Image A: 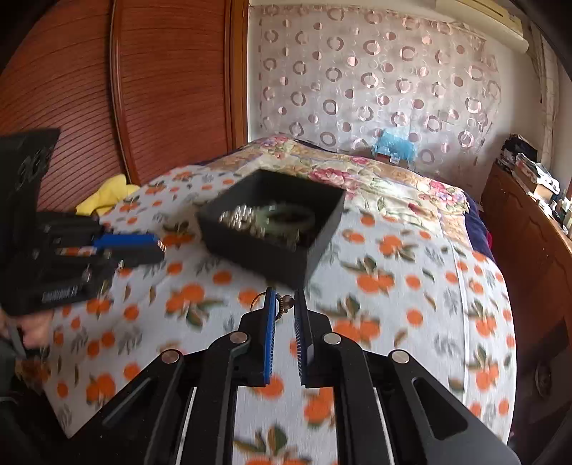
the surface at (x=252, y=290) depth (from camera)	22 cm.
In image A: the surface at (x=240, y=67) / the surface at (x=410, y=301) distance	233 cm.
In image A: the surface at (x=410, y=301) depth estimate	20 cm.
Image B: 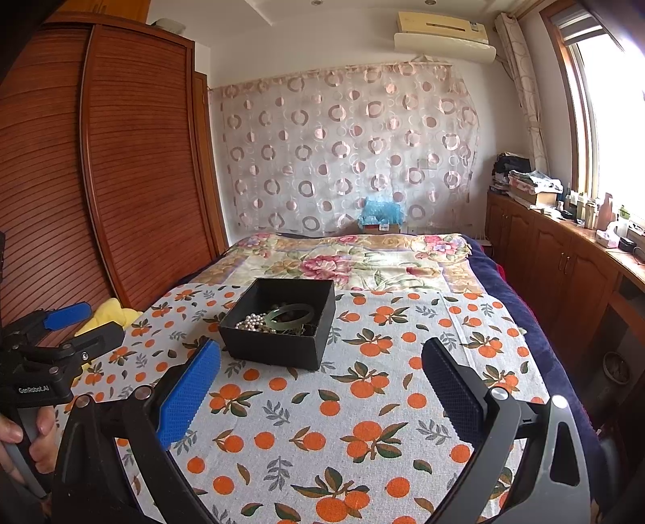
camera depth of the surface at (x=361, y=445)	19 cm.
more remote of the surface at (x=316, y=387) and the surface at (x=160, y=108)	The surface at (x=160, y=108).
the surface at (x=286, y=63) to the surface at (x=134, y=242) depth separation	78 cm.
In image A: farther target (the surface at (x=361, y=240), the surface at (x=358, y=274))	The surface at (x=361, y=240).
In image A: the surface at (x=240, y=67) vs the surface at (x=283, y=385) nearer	The surface at (x=283, y=385).
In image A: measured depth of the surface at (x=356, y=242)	27 cm.
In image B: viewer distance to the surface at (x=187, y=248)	119 cm.
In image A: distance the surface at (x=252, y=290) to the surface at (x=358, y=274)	11 cm.
